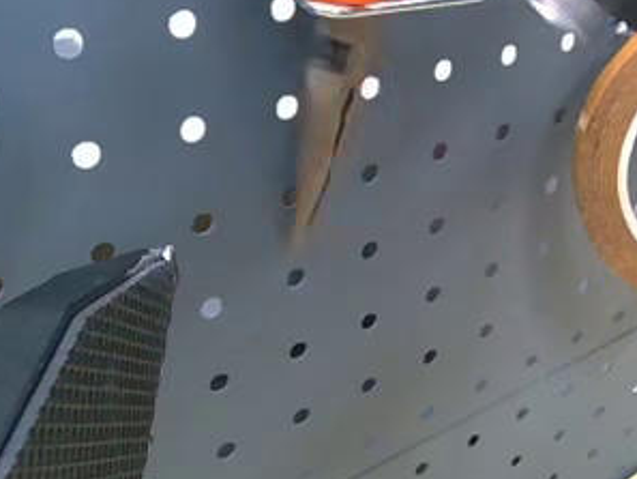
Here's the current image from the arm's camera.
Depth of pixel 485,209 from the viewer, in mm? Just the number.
244

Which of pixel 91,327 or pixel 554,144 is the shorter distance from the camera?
pixel 91,327

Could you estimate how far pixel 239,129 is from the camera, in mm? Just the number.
186

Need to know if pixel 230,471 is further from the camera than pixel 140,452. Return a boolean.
true

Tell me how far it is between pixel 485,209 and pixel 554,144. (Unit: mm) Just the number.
29

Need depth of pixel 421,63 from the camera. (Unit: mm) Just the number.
204

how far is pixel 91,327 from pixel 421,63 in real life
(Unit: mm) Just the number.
141

